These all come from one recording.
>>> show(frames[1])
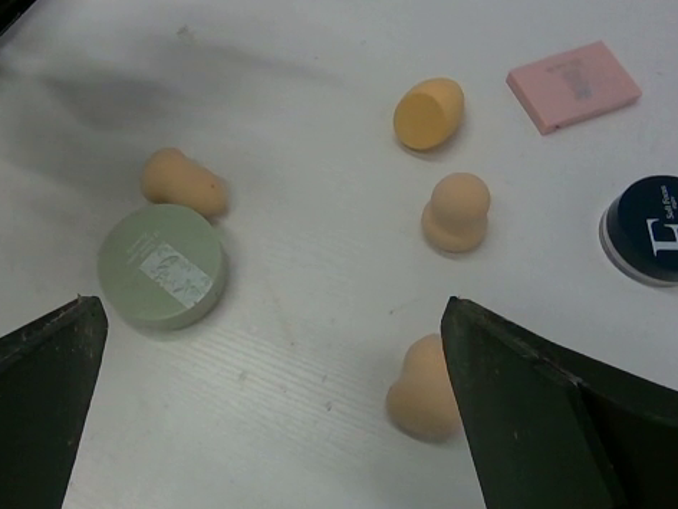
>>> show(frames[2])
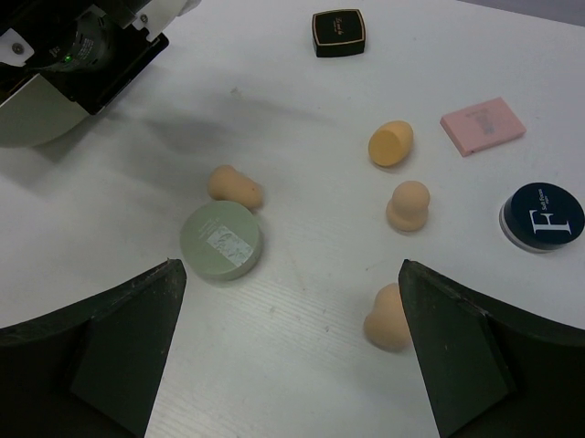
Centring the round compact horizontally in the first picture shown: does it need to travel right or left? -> Left
